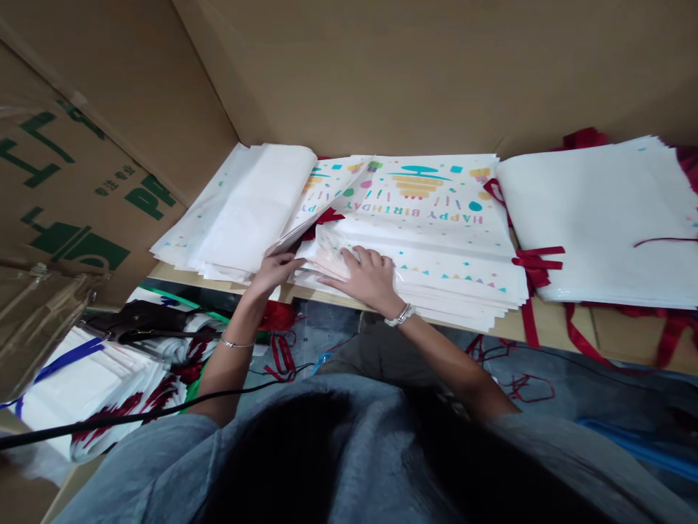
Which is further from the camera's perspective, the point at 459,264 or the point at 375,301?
the point at 459,264

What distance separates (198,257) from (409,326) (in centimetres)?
43.9

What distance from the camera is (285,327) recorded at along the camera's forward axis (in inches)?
40.48

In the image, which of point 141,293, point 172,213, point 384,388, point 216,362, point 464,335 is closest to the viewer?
point 216,362

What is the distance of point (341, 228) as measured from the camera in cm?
49.9

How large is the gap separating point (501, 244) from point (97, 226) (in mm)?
781

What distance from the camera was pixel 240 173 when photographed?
0.577 meters

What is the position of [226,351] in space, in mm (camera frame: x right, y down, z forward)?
(-198, 192, 341)

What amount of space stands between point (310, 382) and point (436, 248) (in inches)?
16.22

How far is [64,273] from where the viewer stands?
323 millimetres

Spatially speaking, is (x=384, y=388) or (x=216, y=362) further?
(x=384, y=388)

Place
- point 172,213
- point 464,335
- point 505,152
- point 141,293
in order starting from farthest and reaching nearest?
point 464,335 > point 141,293 > point 505,152 > point 172,213

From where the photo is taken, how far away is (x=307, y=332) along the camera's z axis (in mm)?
1134

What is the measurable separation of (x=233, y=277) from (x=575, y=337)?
62.9 centimetres

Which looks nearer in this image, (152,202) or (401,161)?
(152,202)

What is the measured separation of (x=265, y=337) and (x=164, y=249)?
2.579ft

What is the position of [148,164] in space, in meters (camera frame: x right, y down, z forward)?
(-0.410, -0.267, 0.416)

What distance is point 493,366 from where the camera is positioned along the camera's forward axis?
44.32 inches

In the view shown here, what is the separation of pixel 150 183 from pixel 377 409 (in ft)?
2.168

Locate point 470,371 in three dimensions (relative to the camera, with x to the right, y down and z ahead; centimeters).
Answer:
(17.7, 21.5, 36.4)

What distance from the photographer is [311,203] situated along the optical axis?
1.955 feet

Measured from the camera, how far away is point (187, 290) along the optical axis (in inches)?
46.13

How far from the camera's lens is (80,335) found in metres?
0.544
